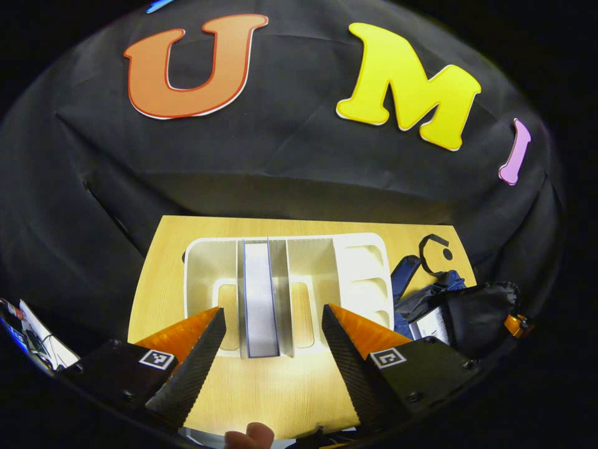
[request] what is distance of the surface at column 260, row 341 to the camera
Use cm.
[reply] approx. 14.6 cm
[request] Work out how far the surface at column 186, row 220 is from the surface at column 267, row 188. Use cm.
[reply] approx. 25.9 cm
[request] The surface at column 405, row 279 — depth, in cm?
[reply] approx. 46.5 cm
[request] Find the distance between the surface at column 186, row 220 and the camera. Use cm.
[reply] approx. 49.2 cm
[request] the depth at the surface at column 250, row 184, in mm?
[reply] approx. 442 mm
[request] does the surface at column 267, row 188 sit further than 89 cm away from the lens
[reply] no
